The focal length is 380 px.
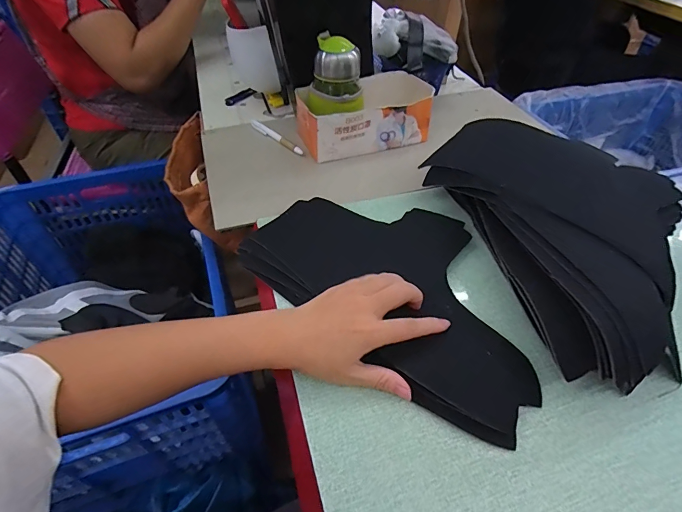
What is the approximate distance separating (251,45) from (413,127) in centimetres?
31.3

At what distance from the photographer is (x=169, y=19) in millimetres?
723

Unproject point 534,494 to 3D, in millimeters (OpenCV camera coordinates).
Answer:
(142, 175, 282)

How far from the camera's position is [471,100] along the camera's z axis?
70.0cm

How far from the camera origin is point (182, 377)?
0.958 feet

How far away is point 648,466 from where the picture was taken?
0.295m

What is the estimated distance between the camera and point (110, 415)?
0.291 metres

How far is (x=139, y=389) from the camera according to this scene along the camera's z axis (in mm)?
283

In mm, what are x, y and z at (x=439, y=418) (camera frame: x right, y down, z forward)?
(81, 134, 316)

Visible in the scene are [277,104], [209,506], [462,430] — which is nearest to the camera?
[462,430]

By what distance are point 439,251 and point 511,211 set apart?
116 millimetres

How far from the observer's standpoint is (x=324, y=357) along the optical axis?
31.2cm

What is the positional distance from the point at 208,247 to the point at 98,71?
44.3 centimetres

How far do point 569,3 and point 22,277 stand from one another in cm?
163.2

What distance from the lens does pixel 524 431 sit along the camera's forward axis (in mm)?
311

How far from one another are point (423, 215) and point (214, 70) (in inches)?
22.87

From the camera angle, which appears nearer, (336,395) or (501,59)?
(336,395)

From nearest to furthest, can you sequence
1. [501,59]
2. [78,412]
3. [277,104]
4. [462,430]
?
[78,412] < [462,430] < [277,104] < [501,59]

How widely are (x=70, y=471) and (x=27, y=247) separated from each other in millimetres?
542

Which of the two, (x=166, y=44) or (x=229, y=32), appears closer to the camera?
(x=229, y=32)

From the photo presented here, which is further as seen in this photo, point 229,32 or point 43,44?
point 43,44

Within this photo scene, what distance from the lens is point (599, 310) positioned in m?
0.308

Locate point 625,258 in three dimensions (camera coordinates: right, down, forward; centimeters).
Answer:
(24.8, 0.2, 33.3)
